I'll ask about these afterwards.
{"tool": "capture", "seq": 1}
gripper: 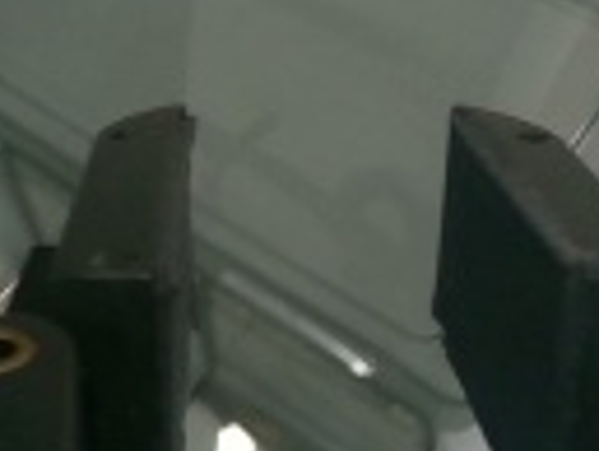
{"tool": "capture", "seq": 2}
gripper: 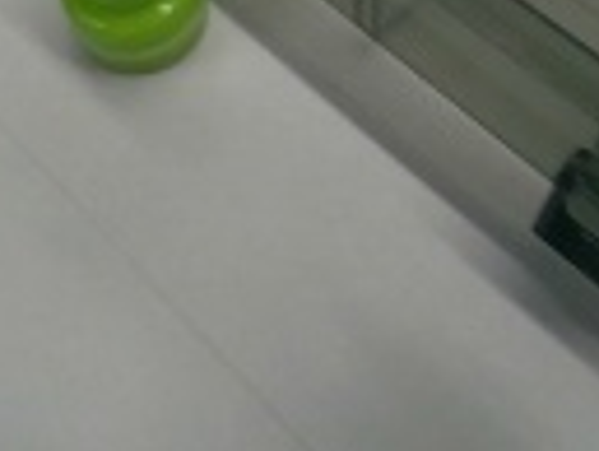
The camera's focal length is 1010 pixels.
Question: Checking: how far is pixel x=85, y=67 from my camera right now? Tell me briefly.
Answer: That's 18.9 centimeters.

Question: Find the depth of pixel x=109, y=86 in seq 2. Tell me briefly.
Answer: It's 18.7 centimeters away.

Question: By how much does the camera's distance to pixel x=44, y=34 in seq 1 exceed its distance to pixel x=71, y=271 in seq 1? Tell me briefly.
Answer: About 17.8 centimeters.

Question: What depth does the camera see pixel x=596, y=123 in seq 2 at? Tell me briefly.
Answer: It's 13.8 centimeters away.

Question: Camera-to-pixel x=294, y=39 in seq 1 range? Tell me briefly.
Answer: It's 25.5 centimeters away.

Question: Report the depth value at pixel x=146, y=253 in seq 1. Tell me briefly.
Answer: Roughly 7.9 centimeters.

